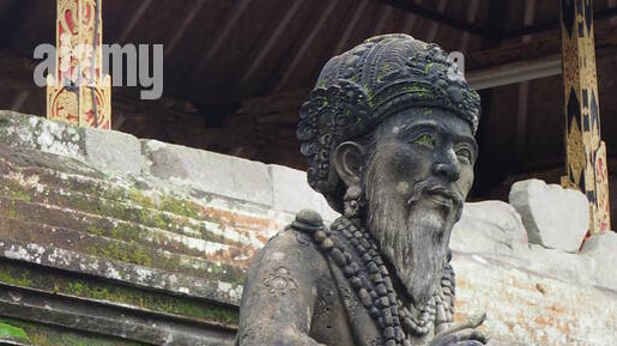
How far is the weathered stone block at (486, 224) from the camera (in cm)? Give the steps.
Edge pixels: (452, 237), (528, 237)
Real size ≈ 33.3 cm
Size in pixels = 528 - 452 = 76 px
Focal length ≈ 2080 px
Depth = focal length · real size / size in pixels = 2080 · 33.3 / 76 = 911.4 cm
